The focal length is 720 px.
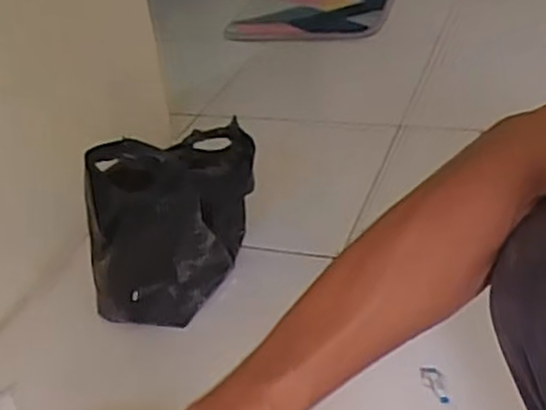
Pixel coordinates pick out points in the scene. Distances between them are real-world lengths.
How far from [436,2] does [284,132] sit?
0.555 metres

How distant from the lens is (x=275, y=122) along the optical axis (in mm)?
1232

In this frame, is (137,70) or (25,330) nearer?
(25,330)

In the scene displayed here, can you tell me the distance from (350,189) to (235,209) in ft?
1.175

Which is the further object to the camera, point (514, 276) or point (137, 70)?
point (137, 70)

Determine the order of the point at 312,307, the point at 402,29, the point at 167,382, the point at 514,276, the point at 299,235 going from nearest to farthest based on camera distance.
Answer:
the point at 514,276, the point at 312,307, the point at 167,382, the point at 299,235, the point at 402,29

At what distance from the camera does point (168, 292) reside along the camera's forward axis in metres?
0.868

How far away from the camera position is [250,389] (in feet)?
1.261

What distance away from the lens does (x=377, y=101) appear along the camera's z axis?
1613 mm

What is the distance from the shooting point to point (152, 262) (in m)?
0.844

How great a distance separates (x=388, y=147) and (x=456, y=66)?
348 millimetres

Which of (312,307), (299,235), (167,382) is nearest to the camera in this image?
(312,307)

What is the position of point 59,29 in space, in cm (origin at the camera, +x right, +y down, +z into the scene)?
(-36.7, -30.1, 122.1)

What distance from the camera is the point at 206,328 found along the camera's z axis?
0.896 m

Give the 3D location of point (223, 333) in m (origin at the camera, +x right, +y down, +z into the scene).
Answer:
(-0.062, 0.161, 0.897)

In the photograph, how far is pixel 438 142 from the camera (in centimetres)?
121.4

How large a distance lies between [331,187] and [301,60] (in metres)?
0.404

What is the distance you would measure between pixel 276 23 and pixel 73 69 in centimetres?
51.1

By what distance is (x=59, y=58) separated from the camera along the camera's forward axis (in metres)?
1.233

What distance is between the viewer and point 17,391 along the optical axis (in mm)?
799

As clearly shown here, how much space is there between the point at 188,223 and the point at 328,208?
0.460m

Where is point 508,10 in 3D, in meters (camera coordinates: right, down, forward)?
(0.499, -0.412, 1.549)

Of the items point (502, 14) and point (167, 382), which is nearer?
point (167, 382)
